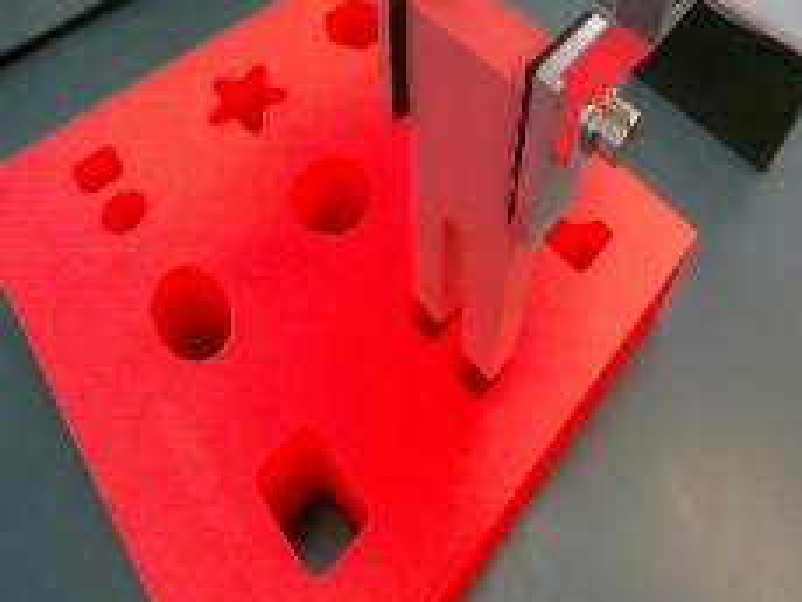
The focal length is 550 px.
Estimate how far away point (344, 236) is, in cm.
23.1
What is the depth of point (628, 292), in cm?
22.8
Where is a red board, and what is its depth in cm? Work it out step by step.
Pixel: (208, 271)
Edge pixels: (36, 147), (513, 509)
Span in pixels = sqrt((513 - 36)^2 + (509 - 147)^2) = 599 px
Actual span: about 23.6 cm
Depth = focal length * actual span / span in pixels = 550 * 23.6 / 599 = 21.7 cm
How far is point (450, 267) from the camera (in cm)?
18.0
